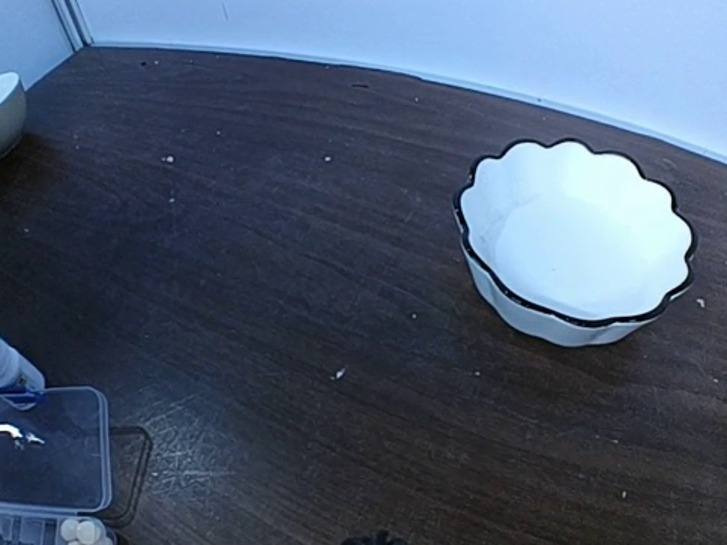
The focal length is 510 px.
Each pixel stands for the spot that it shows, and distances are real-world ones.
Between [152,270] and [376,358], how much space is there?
0.167 m

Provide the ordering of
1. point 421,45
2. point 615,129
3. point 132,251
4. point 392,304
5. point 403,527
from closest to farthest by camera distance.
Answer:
point 403,527 → point 392,304 → point 132,251 → point 615,129 → point 421,45

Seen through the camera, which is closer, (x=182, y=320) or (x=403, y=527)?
(x=403, y=527)

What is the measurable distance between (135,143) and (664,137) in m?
0.470

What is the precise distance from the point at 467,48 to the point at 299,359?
1.047 ft

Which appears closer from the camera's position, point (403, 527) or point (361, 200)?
point (403, 527)

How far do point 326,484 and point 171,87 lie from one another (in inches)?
17.03

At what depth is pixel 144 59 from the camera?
54.9 centimetres

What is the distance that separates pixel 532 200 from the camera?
0.313m

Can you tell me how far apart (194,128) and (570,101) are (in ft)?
1.104

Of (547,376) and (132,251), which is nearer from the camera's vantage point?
(547,376)

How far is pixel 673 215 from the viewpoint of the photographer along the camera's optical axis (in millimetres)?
260

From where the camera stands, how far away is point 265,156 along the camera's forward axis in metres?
0.390

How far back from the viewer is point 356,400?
25.7 centimetres

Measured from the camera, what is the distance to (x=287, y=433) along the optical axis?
0.248 meters

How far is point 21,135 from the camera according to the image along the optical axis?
47.9 cm

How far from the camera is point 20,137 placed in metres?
0.470

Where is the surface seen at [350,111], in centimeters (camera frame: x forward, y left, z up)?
(41.9, 1.1, 13.6)

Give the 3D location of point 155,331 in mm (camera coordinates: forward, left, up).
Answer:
(296, 128, -36)

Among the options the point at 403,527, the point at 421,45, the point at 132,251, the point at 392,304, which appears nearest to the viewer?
the point at 403,527

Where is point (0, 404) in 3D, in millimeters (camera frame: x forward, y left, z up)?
(268, 238, -85)

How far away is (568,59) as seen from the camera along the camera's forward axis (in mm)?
385

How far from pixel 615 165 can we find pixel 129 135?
0.412m
